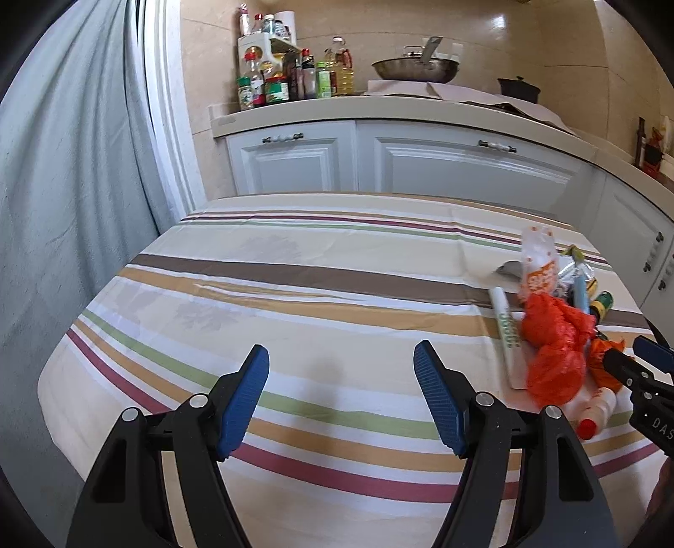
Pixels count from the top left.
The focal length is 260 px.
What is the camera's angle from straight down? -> 53°
